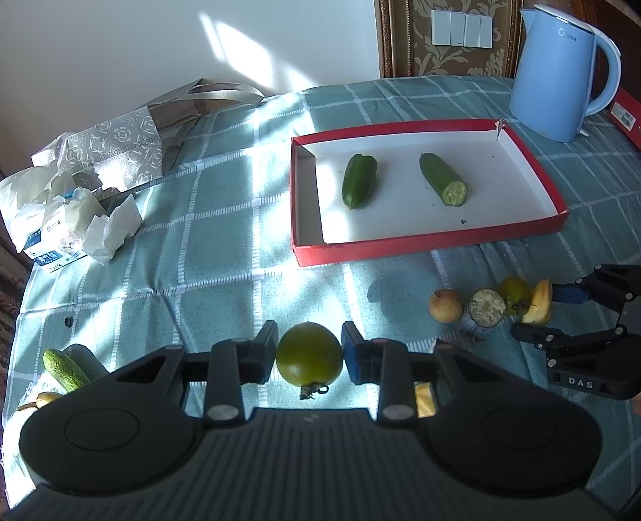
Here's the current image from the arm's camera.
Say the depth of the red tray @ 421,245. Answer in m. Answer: 0.269m
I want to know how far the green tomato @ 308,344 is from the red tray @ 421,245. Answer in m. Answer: 0.180m
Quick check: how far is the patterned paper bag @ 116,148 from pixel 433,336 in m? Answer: 0.510m
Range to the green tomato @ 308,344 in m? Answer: 0.132m
